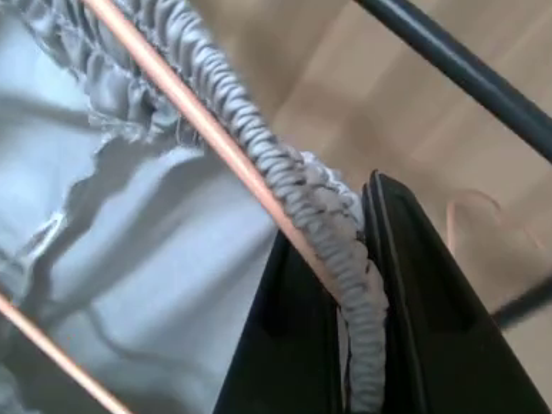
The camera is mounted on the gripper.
Pixel <251, 74> lies at roughly 0.614 m from the camera.
The estimated depth of pixel <224, 20> from the camera is 0.580 m.
The 3D distance between pixel <251, 74> and pixel <334, 49> comes to 0.122 m.
The z-distance from the camera to pixel <260, 49> is 0.585 m.
Looking through the camera, pixel <428, 143> is about 0.566 m away.
The depth at pixel <395, 122> is 0.567 m.
In this image, the depth of pixel <492, 237> is roughly 0.609 m.
